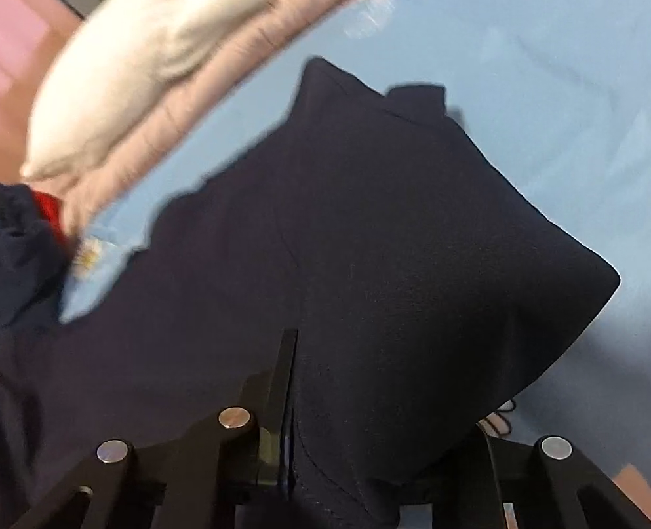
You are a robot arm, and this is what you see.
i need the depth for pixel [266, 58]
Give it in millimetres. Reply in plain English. The distance between the lens and pixel [266, 58] is 518 millimetres.
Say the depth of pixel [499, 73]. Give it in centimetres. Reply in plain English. The z-distance from the camera to pixel [499, 73] is 22.1 centimetres.
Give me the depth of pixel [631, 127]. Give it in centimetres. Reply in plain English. The distance from the camera to pixel [631, 127] is 14.4 centimetres.
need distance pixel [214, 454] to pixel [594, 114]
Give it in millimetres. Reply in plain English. Pixel [594, 114] lies at a distance from pixel [214, 454] of about 213 millimetres.
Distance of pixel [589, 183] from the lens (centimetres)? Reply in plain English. Along the camera's viewing axis, pixel [589, 183] is 14.9 centimetres out.
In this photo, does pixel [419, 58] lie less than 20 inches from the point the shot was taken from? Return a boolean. True
